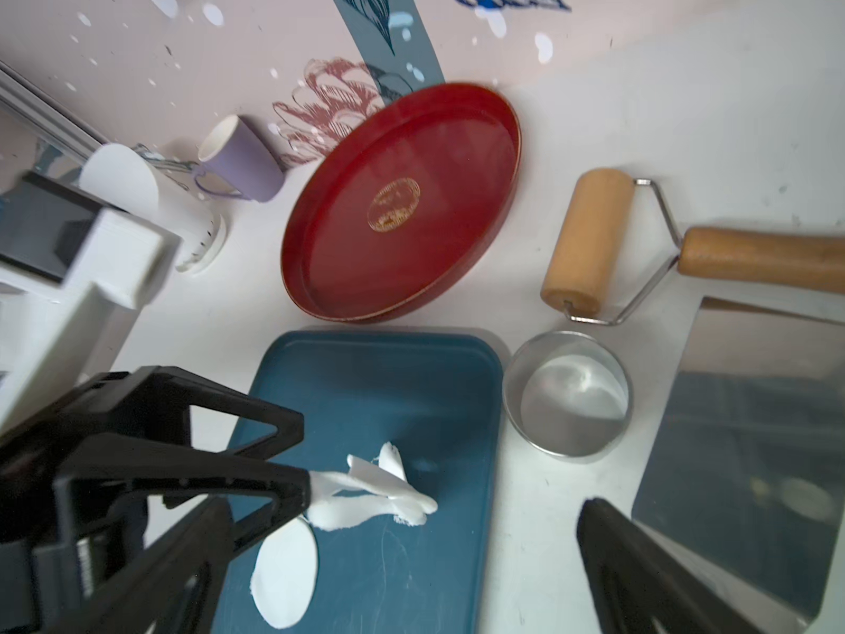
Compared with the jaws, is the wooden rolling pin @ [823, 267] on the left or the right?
Right, that's it.
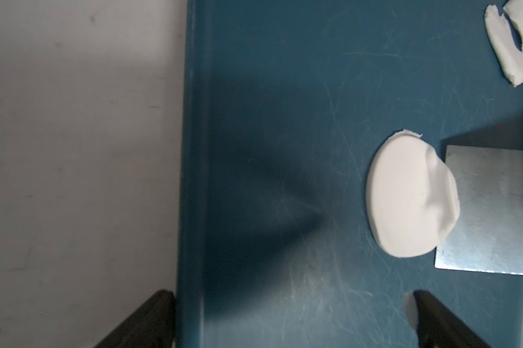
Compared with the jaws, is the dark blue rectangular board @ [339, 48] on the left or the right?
Right, that's it.
